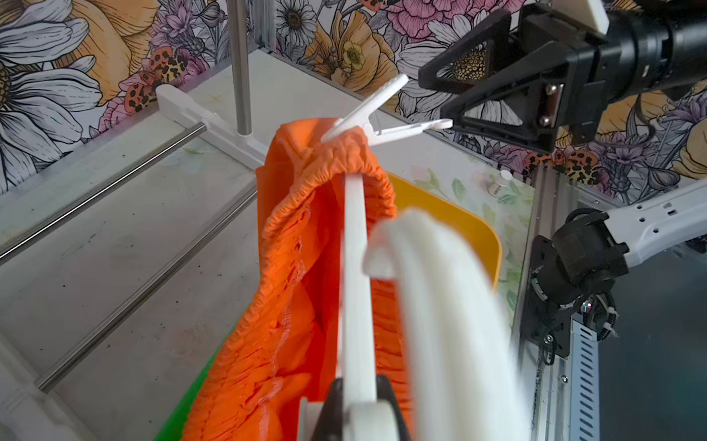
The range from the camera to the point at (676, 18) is 21.2 centimetres.
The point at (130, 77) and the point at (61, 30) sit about 12.8 centimetres from each other.
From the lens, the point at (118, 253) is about 47.2 centimetres away.
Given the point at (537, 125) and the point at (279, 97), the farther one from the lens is the point at (279, 97).
